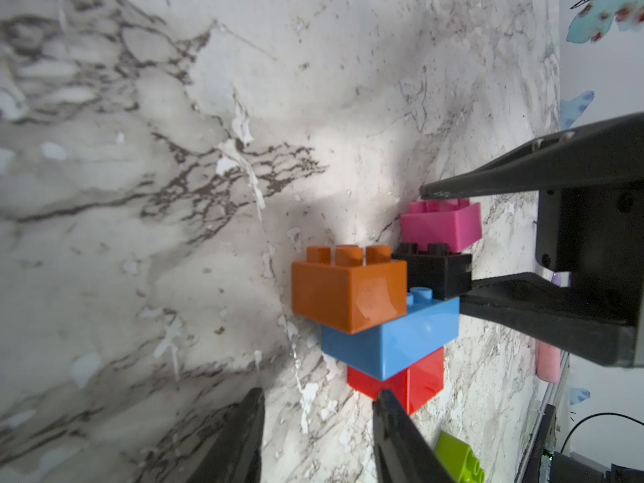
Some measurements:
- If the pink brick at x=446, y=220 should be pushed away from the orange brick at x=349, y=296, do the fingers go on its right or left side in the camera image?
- left
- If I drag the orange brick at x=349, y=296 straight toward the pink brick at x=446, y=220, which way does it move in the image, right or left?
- right
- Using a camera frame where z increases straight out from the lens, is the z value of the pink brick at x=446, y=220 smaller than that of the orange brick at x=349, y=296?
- no
